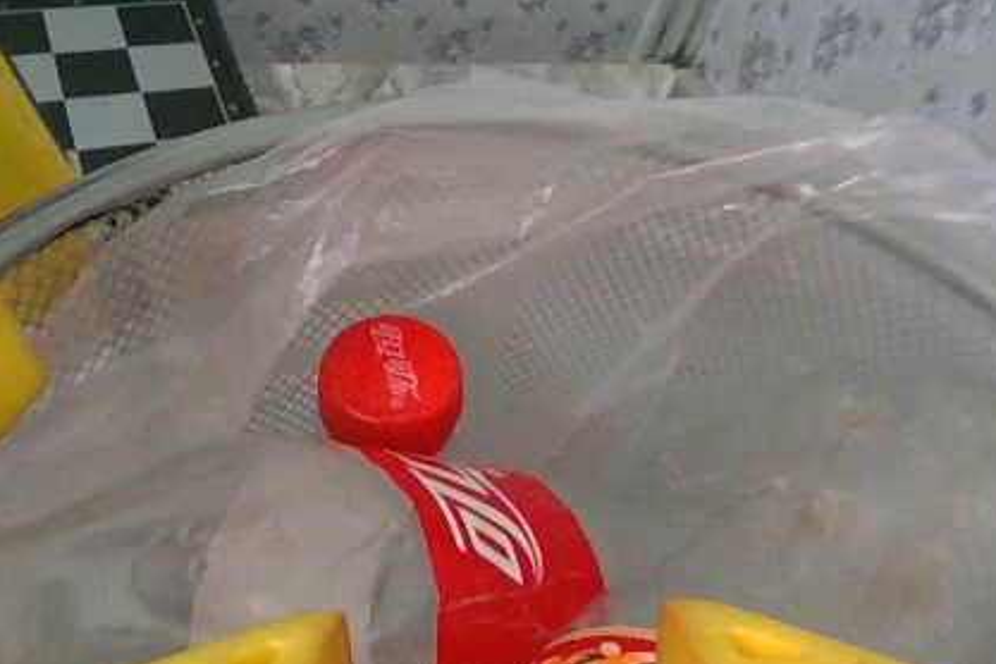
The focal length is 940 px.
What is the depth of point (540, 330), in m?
0.21
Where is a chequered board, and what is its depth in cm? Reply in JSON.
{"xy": [125, 70], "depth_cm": 52.2}
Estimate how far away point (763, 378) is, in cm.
22.1
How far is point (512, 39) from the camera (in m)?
0.73
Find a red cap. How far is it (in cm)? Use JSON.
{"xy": [390, 371], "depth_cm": 18.6}
